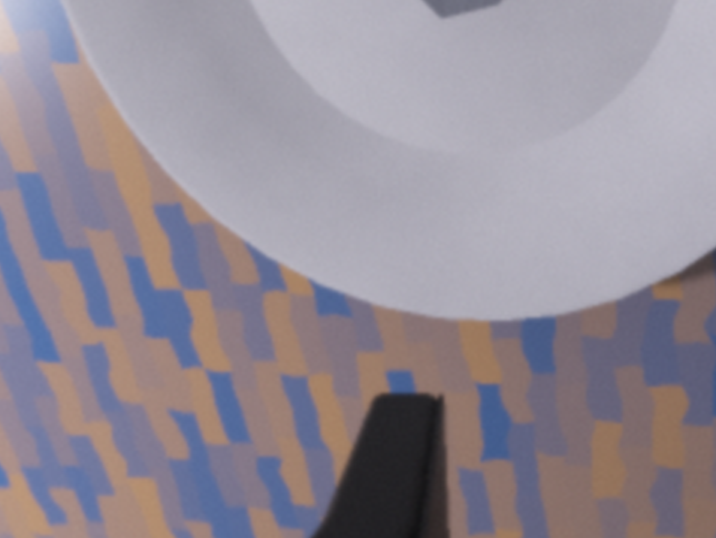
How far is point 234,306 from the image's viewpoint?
0.404 m

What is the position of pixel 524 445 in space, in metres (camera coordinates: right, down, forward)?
(0.066, 0.070, 0.391)

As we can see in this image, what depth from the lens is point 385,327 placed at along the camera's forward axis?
38.5cm

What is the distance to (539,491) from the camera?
1.311ft

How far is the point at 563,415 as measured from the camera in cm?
37.7

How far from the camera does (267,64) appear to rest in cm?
34.0

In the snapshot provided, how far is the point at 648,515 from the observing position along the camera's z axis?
1.271ft

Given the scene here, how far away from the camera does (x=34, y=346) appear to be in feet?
1.482

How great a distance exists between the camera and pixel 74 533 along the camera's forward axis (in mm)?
509
